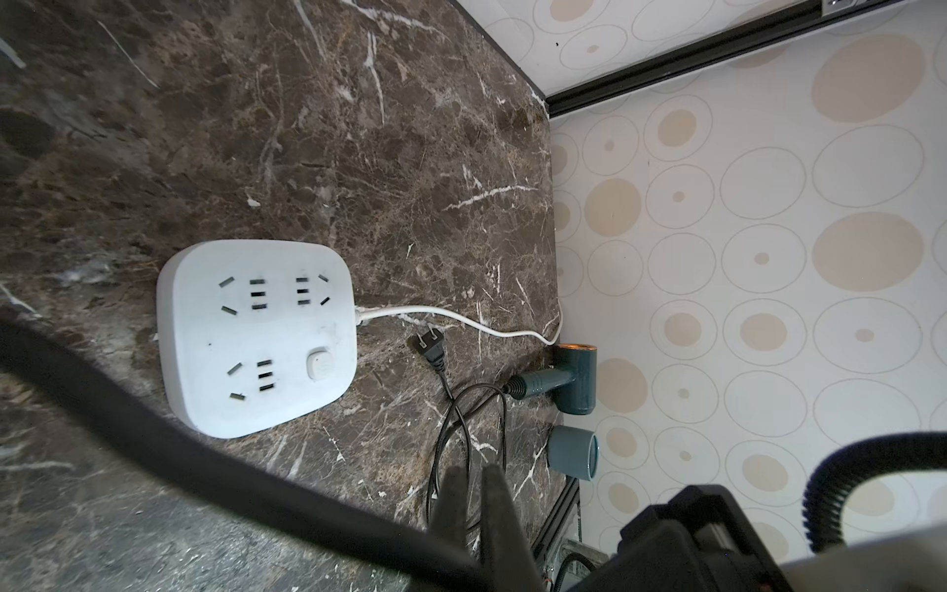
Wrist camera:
Side of the gripper the white socket block located at x=254, y=301 is on (as seen in the image): left
the depth move for the black plug to reach the white socket block located at x=254, y=301, relative to the camera, is closer
Horizontal move in the image needed to bring the black plug to the white socket block located at x=254, y=301: left.
